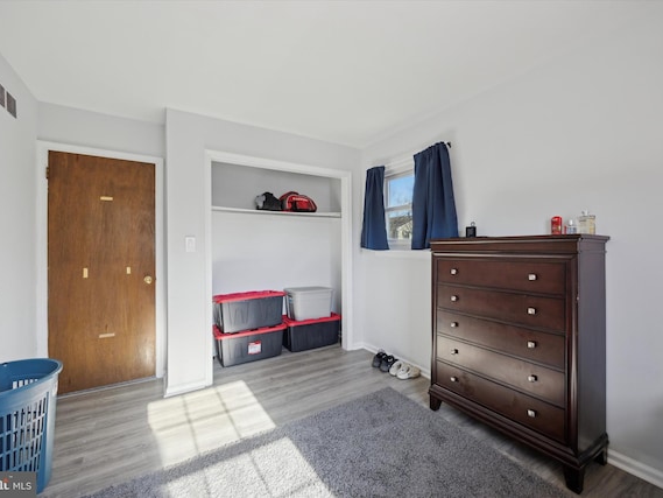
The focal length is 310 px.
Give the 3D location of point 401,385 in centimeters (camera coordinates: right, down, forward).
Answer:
(62, 122, 273)

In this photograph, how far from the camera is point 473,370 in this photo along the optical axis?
2019 mm

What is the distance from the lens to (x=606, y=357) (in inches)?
69.5

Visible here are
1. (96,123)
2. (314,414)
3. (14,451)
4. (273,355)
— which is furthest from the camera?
(273,355)

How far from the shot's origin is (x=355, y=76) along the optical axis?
2205mm

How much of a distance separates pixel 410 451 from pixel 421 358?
122 centimetres

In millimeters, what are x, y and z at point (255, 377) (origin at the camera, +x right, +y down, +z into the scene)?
(-725, 1225, 2908)

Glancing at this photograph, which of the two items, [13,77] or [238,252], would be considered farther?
[238,252]

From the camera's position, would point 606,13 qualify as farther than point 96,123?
No

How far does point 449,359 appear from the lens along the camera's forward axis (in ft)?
7.17

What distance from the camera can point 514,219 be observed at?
2.19 meters

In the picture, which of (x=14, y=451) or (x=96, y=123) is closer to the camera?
(x=14, y=451)

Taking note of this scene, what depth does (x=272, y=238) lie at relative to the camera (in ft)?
12.8

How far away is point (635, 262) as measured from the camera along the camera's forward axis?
1.66 meters

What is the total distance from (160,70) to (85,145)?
1122mm

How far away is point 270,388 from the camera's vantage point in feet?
8.74

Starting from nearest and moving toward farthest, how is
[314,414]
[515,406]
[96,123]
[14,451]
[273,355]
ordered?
[14,451]
[515,406]
[314,414]
[96,123]
[273,355]

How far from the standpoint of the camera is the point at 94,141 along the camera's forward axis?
8.69 ft

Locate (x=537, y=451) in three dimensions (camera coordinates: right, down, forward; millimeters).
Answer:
(1194, 1176, 1782)

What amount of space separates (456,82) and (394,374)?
8.36 feet

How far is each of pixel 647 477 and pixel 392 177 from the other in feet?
9.35

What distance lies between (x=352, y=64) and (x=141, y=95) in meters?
1.67

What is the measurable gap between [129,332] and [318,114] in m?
2.65
